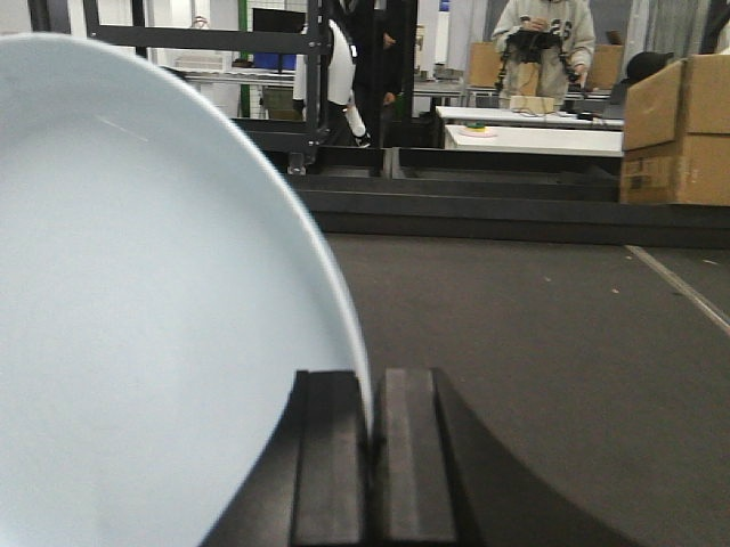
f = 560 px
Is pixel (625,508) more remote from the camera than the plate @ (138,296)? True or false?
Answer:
True.
